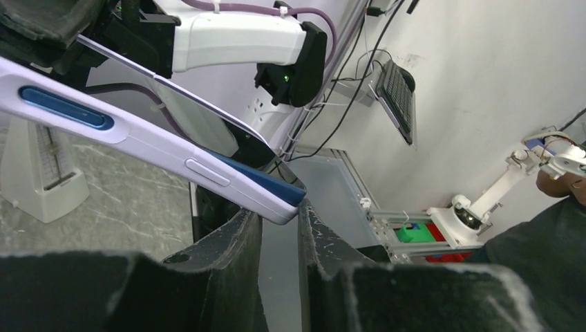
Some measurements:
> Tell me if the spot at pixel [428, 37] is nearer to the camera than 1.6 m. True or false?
True.
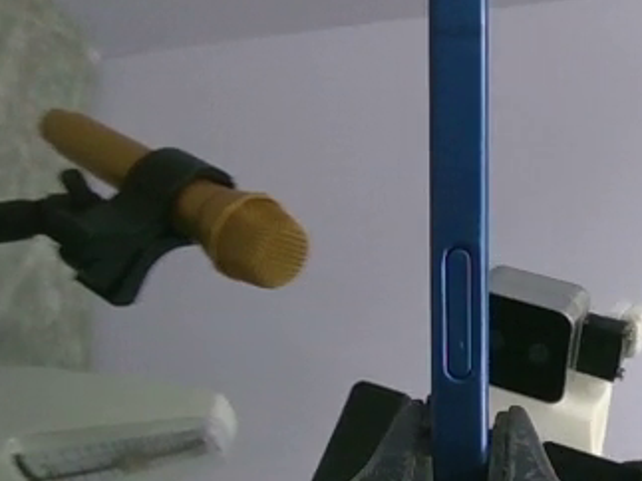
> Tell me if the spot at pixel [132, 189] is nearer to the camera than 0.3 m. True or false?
False.
